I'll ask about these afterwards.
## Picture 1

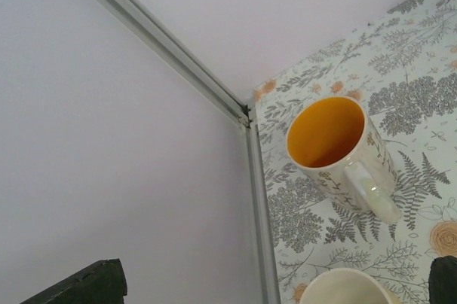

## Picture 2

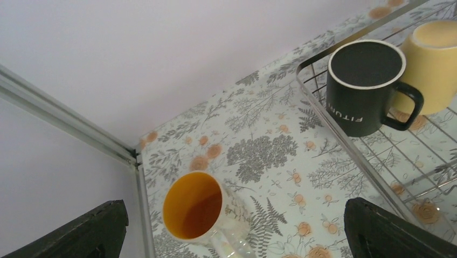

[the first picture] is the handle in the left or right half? Right
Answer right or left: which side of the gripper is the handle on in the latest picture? Right
